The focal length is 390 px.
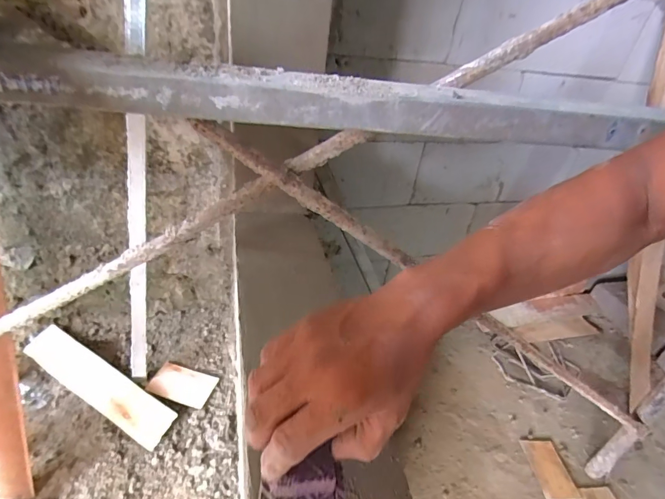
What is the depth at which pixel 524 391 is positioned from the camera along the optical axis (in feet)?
4.171

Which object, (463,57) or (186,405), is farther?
(186,405)

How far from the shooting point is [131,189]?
881 millimetres

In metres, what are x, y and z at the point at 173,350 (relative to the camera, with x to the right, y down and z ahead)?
(-0.502, 0.318, 1.219)

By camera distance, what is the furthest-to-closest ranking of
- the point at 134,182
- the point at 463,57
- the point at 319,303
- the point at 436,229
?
the point at 436,229, the point at 463,57, the point at 134,182, the point at 319,303

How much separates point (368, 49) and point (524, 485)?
1.172 metres

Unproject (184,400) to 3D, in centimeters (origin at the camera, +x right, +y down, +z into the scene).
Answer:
(-42.0, 42.7, 109.5)

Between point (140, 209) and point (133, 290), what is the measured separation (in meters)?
0.239

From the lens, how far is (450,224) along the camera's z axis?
4.158 ft

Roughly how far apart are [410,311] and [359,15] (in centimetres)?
77.5

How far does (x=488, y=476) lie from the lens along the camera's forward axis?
40.96 inches

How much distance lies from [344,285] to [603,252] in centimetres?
97.3

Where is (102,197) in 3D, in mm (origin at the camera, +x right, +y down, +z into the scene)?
(-613, -138, 1032)

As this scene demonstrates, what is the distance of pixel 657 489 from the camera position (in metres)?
1.062

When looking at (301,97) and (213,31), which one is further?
(213,31)

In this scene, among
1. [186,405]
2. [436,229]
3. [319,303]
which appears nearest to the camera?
[319,303]

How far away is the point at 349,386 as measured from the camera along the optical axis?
0.802 feet

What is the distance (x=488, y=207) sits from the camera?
1.276 meters

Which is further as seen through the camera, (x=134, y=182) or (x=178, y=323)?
(x=178, y=323)

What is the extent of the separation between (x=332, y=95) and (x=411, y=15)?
66.9cm

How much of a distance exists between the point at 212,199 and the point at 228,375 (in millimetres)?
520

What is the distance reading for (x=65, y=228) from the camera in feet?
3.464

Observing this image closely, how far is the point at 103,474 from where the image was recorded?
930 millimetres
